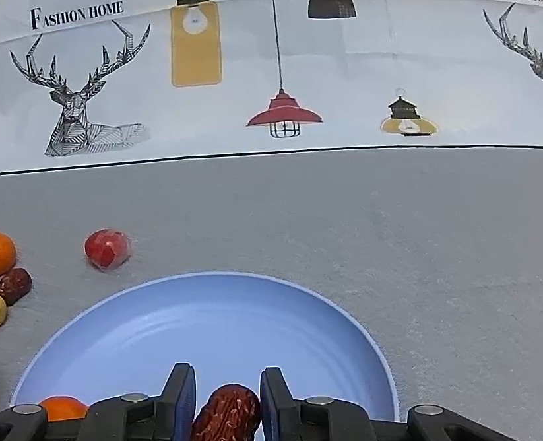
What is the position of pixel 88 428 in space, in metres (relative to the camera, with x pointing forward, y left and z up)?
(0.083, 0.034, -0.039)

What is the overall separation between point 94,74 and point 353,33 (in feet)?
1.049

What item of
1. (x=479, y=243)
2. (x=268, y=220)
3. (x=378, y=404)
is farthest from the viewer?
(x=268, y=220)

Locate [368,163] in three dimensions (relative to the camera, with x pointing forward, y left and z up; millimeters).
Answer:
(469, -93, 55)

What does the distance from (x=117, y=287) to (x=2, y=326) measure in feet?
0.297

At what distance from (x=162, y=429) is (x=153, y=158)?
0.428 m

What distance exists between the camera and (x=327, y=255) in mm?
359

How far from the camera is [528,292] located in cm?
31.1

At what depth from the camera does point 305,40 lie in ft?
1.845

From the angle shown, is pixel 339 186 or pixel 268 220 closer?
pixel 268 220

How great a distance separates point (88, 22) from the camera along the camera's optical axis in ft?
1.878

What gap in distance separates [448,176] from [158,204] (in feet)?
0.874

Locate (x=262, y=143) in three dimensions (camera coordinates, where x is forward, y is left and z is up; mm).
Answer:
(512, 9, 80)

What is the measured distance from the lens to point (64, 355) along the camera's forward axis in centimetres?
26.5

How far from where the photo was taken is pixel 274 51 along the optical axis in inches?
22.24

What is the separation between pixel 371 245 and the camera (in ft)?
1.200

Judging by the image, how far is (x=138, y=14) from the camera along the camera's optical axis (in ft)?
1.873

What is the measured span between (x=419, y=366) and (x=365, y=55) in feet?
1.326

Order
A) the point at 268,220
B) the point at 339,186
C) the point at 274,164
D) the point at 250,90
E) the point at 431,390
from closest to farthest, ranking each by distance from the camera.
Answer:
the point at 431,390
the point at 268,220
the point at 339,186
the point at 274,164
the point at 250,90

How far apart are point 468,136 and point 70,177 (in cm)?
42.4

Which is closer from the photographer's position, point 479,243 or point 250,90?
point 479,243

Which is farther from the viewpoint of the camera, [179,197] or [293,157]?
[293,157]

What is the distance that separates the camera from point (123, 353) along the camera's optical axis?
0.280 metres
